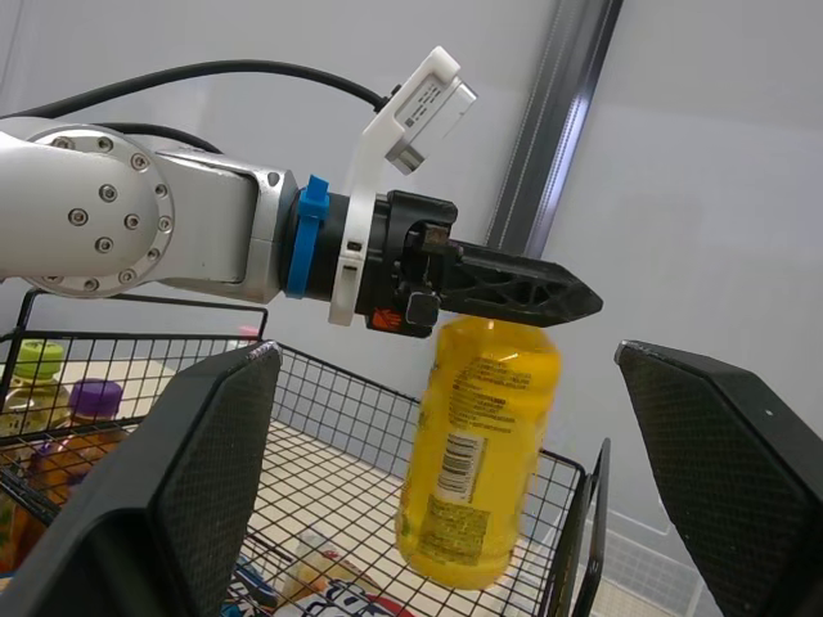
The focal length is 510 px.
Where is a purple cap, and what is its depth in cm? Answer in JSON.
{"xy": [95, 399], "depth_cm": 35.5}
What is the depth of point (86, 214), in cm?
16.5
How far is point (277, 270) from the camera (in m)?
0.209
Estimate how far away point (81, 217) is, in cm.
16.5
